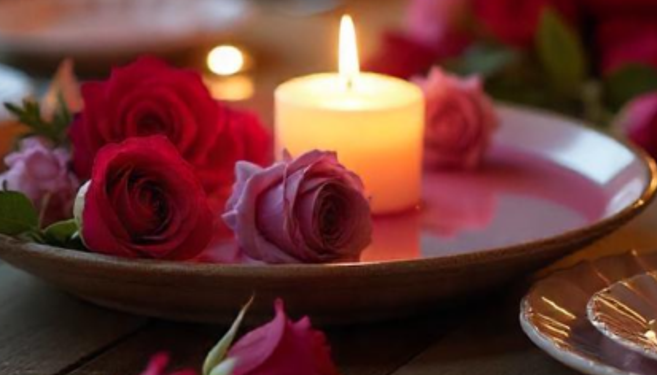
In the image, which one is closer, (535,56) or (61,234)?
(61,234)

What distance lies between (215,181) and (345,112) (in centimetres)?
10

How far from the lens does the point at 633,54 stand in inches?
58.2

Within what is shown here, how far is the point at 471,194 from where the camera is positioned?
128 centimetres

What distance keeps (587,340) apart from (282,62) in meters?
0.83

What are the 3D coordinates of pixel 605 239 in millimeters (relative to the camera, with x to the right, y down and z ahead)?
(197, 37, 1269)

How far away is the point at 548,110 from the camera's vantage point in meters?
1.47

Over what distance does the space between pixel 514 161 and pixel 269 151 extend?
213mm

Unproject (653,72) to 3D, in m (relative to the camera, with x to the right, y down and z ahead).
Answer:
(0.26, -0.09, 1.45)

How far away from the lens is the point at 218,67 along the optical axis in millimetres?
1767

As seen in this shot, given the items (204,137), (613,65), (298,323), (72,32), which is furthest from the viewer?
(72,32)

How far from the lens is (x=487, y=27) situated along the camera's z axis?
150 cm

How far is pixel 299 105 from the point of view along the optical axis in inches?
45.7

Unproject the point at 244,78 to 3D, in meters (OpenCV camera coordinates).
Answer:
(-0.08, -0.11, 1.73)

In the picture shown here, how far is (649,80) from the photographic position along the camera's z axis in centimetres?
146

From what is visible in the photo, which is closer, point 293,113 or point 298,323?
point 298,323

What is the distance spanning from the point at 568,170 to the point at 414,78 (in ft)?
0.57

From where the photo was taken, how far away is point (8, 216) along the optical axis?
3.42 feet

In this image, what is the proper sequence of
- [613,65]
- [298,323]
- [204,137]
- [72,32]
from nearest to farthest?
[298,323]
[204,137]
[613,65]
[72,32]

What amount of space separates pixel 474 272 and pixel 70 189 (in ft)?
0.83

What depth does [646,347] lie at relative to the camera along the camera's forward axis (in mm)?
972

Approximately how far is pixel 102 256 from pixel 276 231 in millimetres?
100
